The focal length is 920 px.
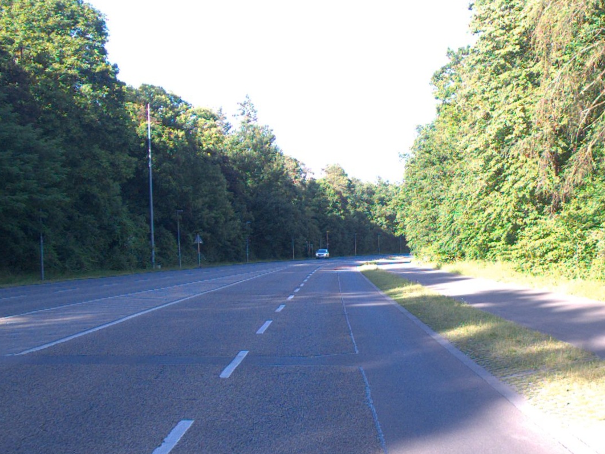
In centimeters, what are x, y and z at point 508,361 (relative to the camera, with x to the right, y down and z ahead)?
(293, 182, 1293)

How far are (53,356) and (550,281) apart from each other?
2538 cm

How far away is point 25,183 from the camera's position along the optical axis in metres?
46.7

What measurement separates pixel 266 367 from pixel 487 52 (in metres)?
33.8

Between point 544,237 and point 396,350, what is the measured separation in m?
25.4

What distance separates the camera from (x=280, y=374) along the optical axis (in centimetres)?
1170

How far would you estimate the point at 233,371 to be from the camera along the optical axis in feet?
39.0

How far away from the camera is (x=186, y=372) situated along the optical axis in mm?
11843

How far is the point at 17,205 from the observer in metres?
45.9

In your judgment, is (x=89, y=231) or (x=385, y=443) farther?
(x=89, y=231)

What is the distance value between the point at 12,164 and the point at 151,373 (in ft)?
121

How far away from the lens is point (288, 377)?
11367 millimetres

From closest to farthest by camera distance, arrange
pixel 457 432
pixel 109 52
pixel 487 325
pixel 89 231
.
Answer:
pixel 457 432 → pixel 487 325 → pixel 109 52 → pixel 89 231

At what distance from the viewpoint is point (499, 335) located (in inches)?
648

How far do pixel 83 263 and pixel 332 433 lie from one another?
57608mm

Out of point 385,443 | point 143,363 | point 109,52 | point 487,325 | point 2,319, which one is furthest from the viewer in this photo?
point 109,52

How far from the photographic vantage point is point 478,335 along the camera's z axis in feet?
55.1

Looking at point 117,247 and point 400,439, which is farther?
point 117,247

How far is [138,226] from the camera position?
259 ft

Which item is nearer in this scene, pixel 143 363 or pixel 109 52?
pixel 143 363

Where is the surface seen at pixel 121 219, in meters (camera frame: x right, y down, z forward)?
(-13.48, -0.52, 69.49)

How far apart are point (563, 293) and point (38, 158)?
1154 inches

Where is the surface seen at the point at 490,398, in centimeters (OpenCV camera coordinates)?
(204, 178, 988)
